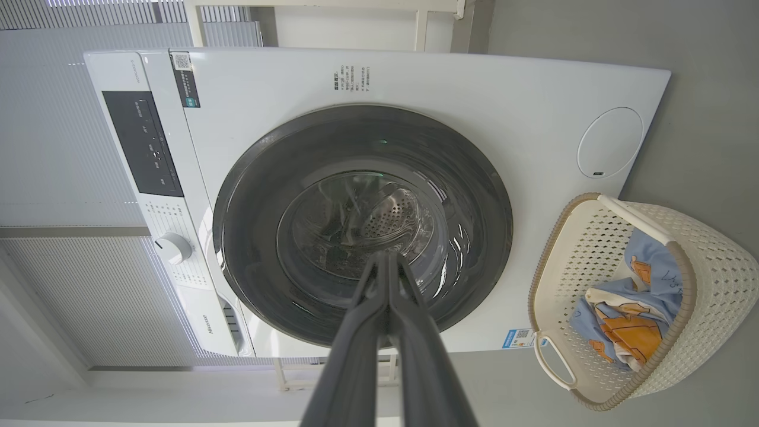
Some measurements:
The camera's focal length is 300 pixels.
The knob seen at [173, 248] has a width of five centimetres.
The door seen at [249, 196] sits forty-one centimetres from the camera.
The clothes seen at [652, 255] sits thirty-nine centimetres from the camera.
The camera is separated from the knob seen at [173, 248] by forty-seven centimetres.
